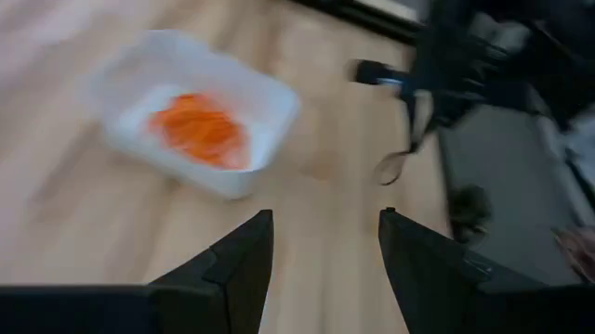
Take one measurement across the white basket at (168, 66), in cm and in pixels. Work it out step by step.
True span ≈ 15.2 cm
Opposite edges: (159, 166), (216, 53)
Apparent span = sqrt((216 - 159)^2 + (166 - 53)^2) = 127 px
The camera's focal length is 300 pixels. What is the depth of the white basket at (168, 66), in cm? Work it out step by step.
Distance from the camera = focal length * true span / apparent span = 300 * 15.2 / 127 = 35.9 cm
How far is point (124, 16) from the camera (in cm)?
46.6
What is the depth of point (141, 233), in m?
0.309
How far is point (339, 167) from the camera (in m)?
0.434
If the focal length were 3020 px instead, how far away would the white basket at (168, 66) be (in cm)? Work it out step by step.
Distance from the camera = focal length * true span / apparent span = 3020 * 15.2 / 127 = 361.4 cm
